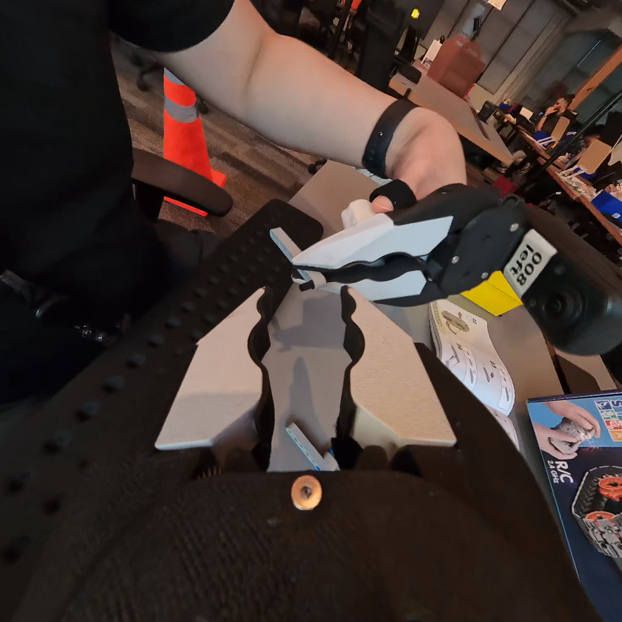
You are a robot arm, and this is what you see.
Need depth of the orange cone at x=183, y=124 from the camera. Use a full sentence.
The orange cone at x=183, y=124 sits 40.1 inches from the camera.

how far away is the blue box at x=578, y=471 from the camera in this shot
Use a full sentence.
In camera coordinates, the blue box at x=578, y=471 has a depth of 11.3 inches.

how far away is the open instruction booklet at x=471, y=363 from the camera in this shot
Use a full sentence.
The open instruction booklet at x=471, y=363 lies at roughly 14.4 inches from the camera.

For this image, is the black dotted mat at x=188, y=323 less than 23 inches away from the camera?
Yep

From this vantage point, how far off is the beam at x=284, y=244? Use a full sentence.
The beam at x=284, y=244 lies at roughly 7.3 inches from the camera.

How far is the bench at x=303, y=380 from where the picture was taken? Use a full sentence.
Measured from the camera, the bench at x=303, y=380 is 10.9 inches away.

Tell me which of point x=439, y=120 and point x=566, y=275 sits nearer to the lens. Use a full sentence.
The nearer to the camera, of point x=439, y=120 and point x=566, y=275, is point x=566, y=275.

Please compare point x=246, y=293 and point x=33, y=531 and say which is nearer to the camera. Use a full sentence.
Between point x=246, y=293 and point x=33, y=531, the one that comes first in depth is point x=33, y=531.

